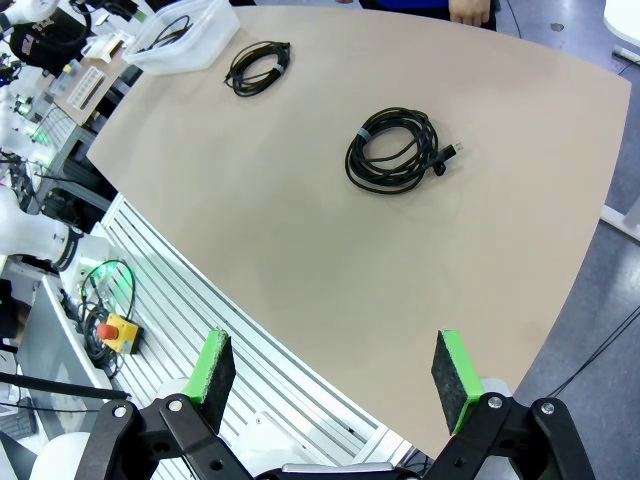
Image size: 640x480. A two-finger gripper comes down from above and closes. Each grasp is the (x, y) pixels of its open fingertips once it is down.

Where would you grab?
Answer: [[391, 151], [432, 183]]

